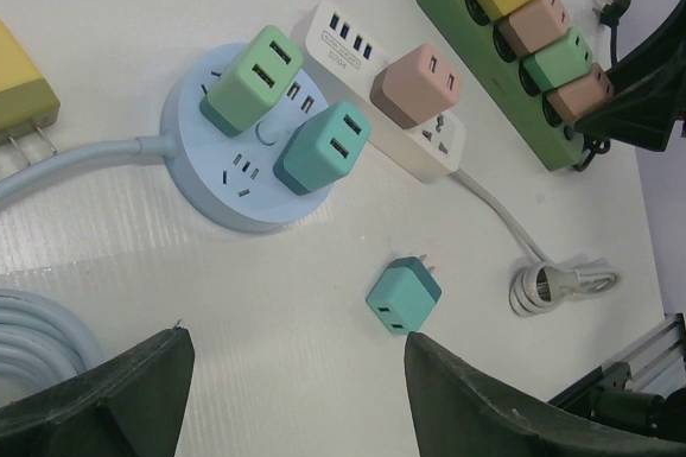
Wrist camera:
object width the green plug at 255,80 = 27 millimetres
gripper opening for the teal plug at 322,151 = 57 millimetres
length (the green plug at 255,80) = 57 millimetres
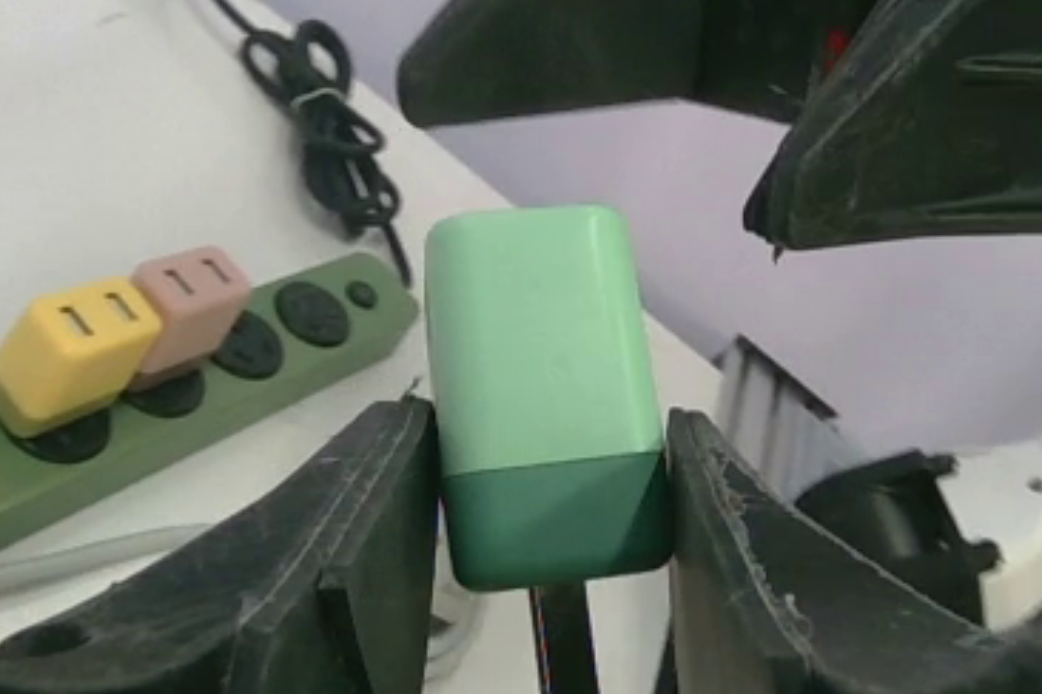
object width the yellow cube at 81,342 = 59 millimetres
